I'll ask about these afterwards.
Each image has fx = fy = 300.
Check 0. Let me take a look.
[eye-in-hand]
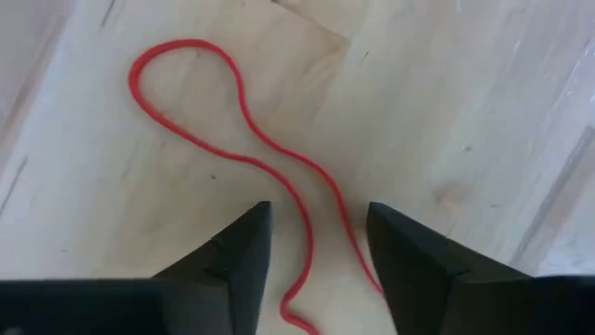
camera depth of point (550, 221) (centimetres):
10.4
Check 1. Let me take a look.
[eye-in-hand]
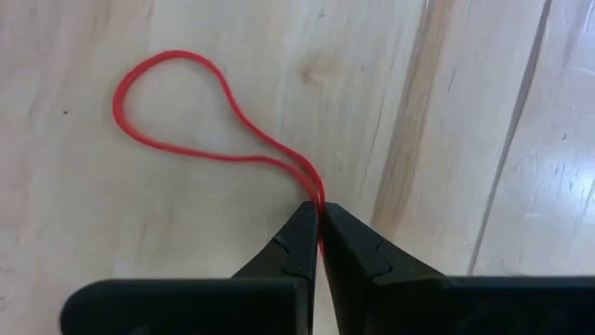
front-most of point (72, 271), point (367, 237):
point (367, 237)
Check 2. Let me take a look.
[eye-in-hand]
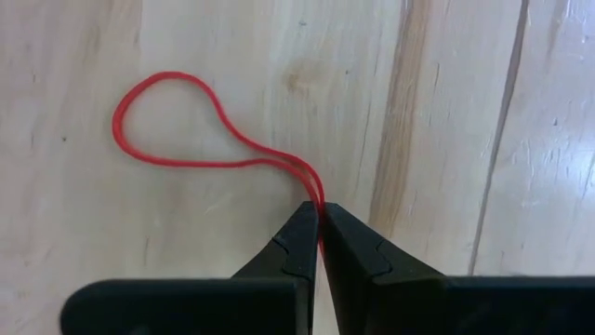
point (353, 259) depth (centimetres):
6.9
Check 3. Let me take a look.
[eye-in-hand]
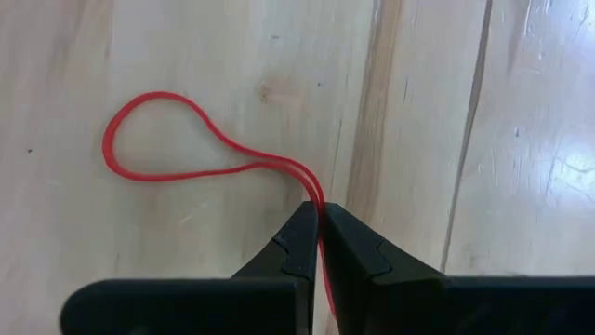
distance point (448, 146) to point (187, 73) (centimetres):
10.1
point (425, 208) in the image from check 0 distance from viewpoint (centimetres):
10.3
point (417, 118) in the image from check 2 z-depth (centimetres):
11.0
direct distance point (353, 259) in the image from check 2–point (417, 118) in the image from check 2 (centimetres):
6.5
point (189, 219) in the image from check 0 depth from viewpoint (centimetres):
10.1
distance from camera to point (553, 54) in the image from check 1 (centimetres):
11.0
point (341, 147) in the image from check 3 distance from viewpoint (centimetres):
11.3
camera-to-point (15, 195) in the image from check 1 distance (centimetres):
10.1
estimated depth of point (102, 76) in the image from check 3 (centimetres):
10.0
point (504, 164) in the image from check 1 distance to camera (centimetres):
11.4
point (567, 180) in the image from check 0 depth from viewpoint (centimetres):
10.2
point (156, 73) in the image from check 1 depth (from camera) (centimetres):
9.9
